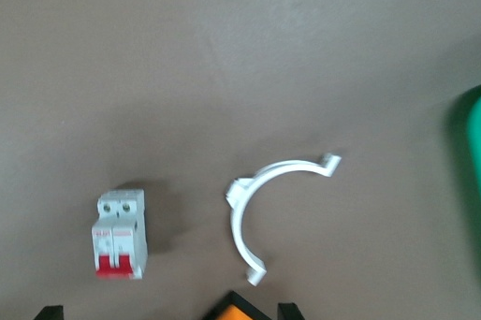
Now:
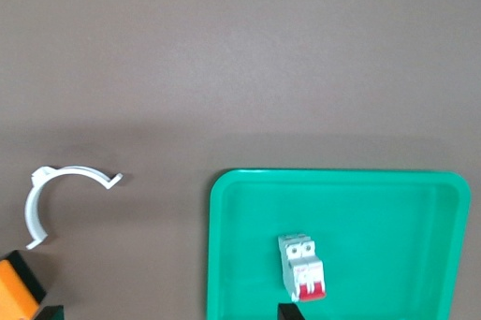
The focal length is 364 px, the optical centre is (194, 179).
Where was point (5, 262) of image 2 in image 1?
[235, 311]
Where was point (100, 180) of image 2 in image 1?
[314, 169]
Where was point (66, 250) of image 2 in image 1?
[289, 269]
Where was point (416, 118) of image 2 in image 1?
out of view
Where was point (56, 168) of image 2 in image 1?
[252, 176]
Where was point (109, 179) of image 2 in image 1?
[321, 164]
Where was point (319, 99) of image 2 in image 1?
out of view
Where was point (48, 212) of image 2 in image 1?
[254, 233]
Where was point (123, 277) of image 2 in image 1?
[367, 276]
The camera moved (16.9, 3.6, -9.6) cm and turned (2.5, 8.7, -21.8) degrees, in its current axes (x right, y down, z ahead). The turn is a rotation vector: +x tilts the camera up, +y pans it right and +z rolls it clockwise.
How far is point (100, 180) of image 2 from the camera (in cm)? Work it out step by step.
Same point in image 1: (314, 169)
Lens distortion: small
Corrected for the turn = (314, 169) rotated by (-2.5, -8.7, 21.8) degrees = (249, 218)
Shift in x = 249 − 100 = 149 px
Pixels from centre = 249 − 194 = 55 px
Depth = (focal length × move right − pixels from centre × move ahead) / shift = (364 × 16.9 − 55 × (-9.6)) / 149 = (6151.6 − (-528)) / 149 = 6679.6 / 149 = 44.8 cm
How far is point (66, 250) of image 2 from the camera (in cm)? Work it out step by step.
Same point in image 1: (289, 269)
Lens distortion: small
Corrected for the turn = (289, 269) rotated by (-2.5, -8.7, 21.8) degrees = (191, 302)
Shift in x = 191 − 66 = 125 px
Pixels from centre = 191 − 194 = -3 px
Depth = (focal length × move right − pixels from centre × move ahead) / shift = (364 × 16.9 − (-3) × (-9.6)) / 125 = (6151.6 − 28.8) / 125 = 6122.8 / 125 = 49.0 cm
